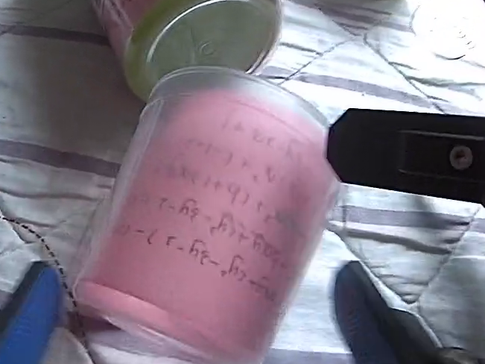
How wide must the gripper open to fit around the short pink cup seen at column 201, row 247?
For the short pink cup seen at column 201, row 247, the width is 57 millimeters.
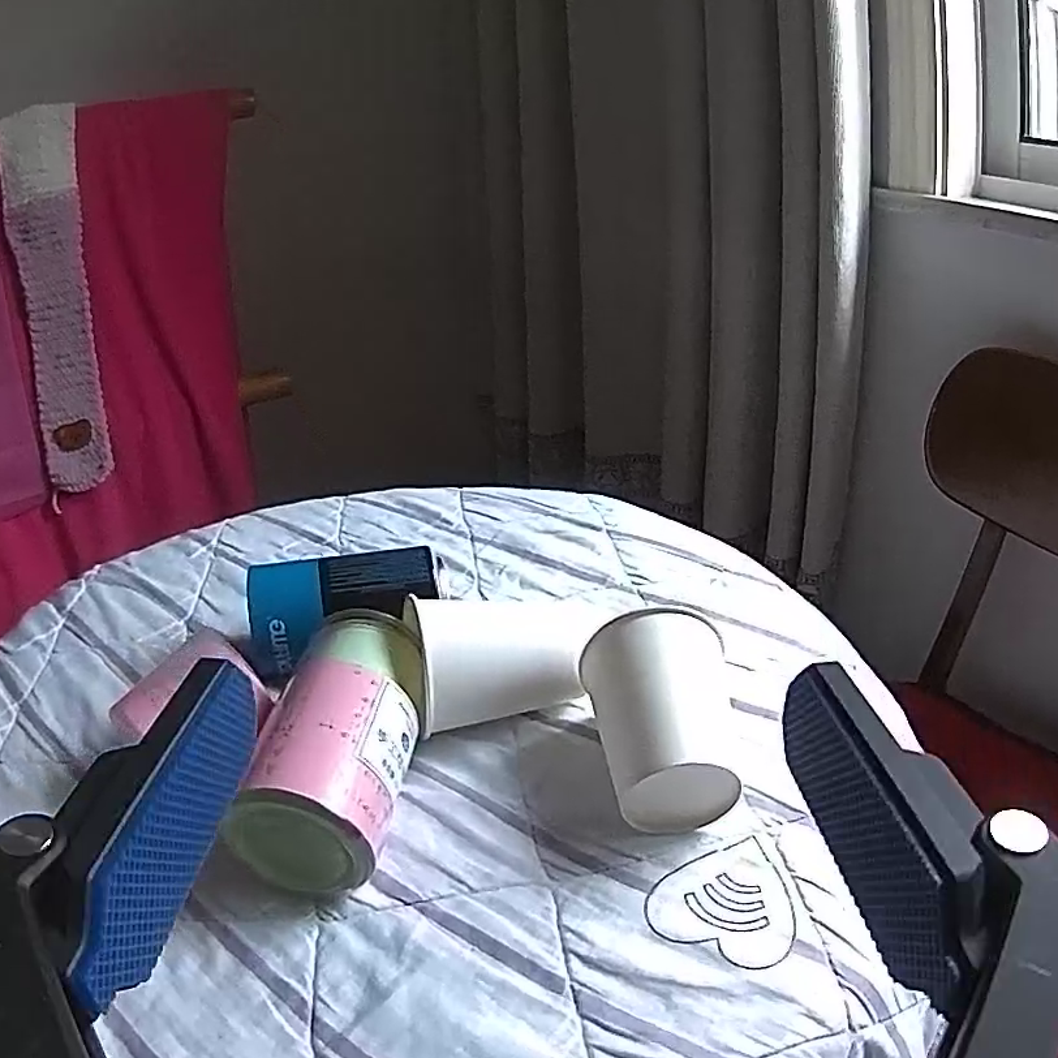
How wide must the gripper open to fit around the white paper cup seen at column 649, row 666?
For the white paper cup seen at column 649, row 666, the width is 58 millimeters.
